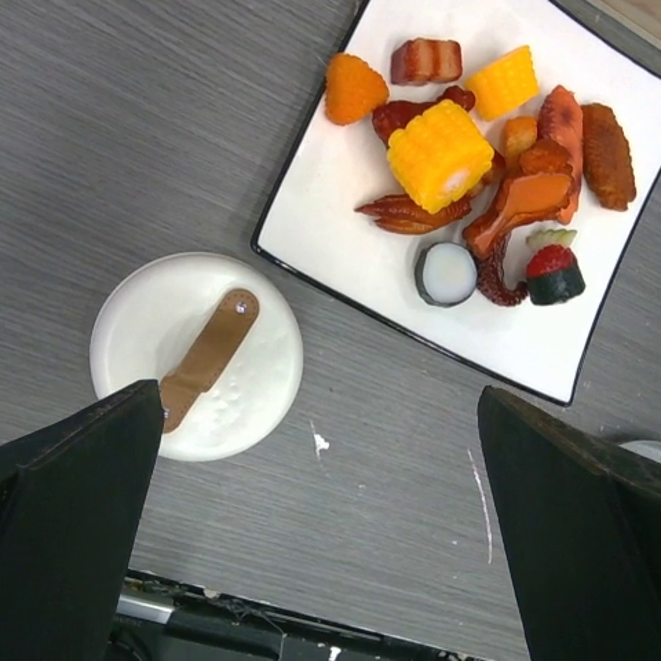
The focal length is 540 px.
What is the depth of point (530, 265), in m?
0.305
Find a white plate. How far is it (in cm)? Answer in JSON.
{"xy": [313, 233], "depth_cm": 28.4}
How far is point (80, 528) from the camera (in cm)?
9.9
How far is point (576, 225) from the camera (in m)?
0.330
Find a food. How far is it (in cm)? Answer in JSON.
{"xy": [609, 172], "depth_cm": 31.7}
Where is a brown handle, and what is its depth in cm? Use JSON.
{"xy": [205, 361], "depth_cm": 25.0}
